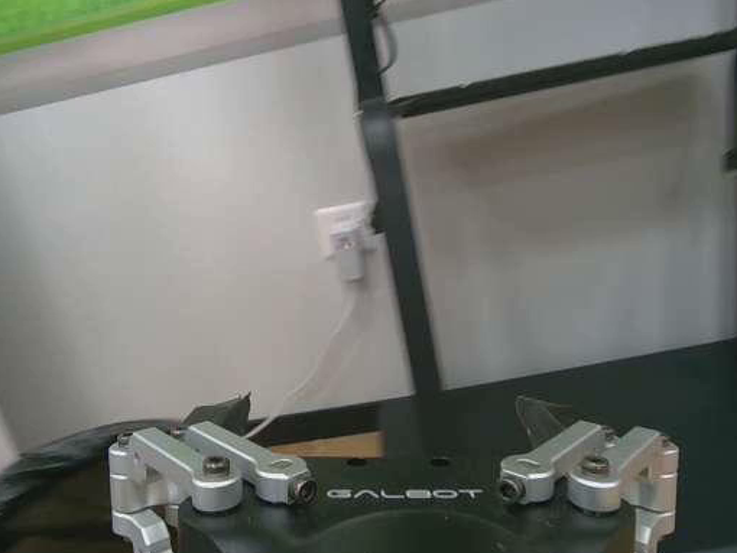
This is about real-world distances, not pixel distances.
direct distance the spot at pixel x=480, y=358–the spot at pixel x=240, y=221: 48.8 centimeters
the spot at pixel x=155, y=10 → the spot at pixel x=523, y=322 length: 78.7 centimeters
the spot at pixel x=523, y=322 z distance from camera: 100.1 centimeters
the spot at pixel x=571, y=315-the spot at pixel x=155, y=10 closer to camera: the spot at pixel x=155, y=10
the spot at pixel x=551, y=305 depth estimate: 99.1 centimeters
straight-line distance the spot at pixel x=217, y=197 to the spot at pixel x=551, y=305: 60.2 centimeters
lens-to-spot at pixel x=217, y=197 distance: 94.9 centimeters
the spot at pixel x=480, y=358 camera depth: 102.4 centimeters
